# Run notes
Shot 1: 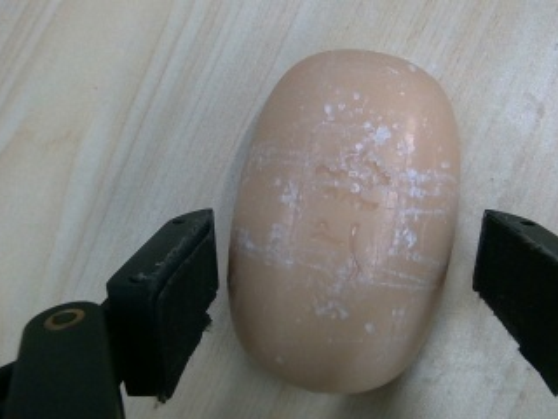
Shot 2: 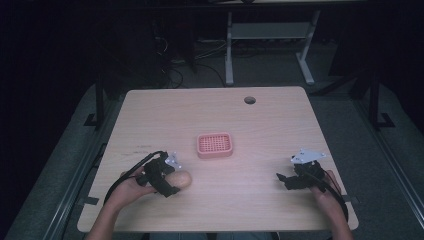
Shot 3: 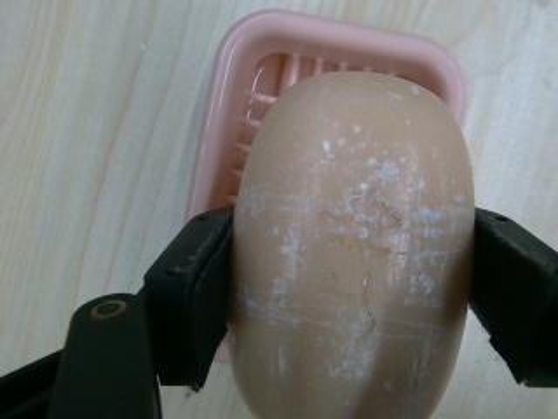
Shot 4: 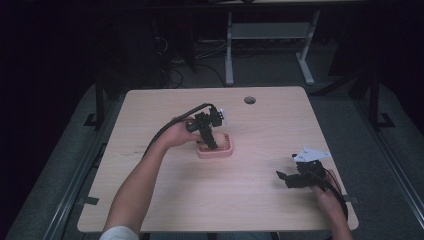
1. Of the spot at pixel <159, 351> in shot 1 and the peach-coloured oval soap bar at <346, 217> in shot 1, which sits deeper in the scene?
the peach-coloured oval soap bar at <346, 217> in shot 1
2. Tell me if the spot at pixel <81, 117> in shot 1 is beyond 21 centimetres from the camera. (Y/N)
N
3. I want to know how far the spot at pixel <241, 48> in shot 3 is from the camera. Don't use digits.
thirteen centimetres
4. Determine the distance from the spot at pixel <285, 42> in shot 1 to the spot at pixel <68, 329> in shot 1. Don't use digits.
ten centimetres
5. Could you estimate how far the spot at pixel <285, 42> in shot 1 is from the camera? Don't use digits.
twelve centimetres
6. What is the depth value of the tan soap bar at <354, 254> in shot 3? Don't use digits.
seven centimetres
